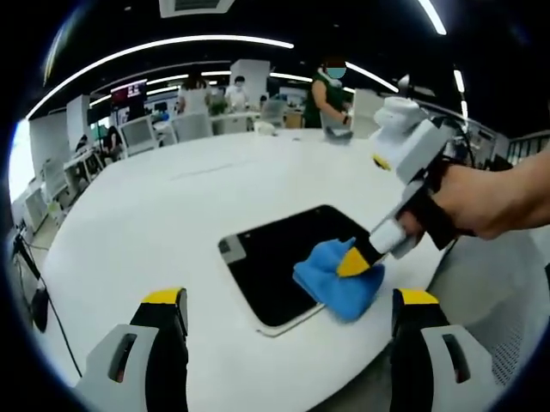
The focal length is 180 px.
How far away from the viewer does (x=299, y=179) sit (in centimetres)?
47.4

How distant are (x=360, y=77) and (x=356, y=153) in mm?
5605

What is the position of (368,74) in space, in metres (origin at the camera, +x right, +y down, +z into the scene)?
(2.495, -4.051, 3.908)

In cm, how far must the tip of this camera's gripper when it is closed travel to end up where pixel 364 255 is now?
8.9

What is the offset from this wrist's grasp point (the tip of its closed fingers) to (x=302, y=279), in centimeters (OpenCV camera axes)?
(2.4, 3.3, 8.1)

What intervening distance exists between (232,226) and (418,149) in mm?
282

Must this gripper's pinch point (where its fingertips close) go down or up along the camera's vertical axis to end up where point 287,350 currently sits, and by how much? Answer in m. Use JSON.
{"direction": "down", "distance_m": 0.088}

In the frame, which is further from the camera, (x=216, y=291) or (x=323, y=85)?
(x=323, y=85)

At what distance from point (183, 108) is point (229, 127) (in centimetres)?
97.2

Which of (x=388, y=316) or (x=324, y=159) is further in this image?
(x=324, y=159)

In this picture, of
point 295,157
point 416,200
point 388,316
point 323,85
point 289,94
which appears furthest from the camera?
point 289,94

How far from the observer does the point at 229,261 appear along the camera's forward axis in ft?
0.757

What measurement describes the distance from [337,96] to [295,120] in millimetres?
2963

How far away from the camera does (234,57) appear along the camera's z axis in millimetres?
3796

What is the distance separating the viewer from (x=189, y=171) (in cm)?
51.4

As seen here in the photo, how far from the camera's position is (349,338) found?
0.148 m

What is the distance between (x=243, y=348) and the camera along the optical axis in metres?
0.139

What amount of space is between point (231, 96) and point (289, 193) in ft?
13.086

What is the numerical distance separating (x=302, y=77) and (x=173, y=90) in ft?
13.196

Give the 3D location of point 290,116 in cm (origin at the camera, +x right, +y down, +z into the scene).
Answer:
(12.5, -223.4, 397.4)

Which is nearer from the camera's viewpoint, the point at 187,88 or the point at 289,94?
the point at 187,88

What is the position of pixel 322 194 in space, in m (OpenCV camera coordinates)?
(0.086, -0.035, 0.411)

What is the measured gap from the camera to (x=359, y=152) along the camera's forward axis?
81.2 cm

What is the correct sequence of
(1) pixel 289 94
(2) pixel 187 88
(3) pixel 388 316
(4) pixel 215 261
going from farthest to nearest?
1. (1) pixel 289 94
2. (2) pixel 187 88
3. (4) pixel 215 261
4. (3) pixel 388 316

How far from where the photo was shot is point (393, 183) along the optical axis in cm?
51.1

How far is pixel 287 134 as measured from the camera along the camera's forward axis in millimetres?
1067

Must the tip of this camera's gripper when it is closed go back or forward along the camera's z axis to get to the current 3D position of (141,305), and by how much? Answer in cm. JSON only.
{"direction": "back", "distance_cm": 5.8}
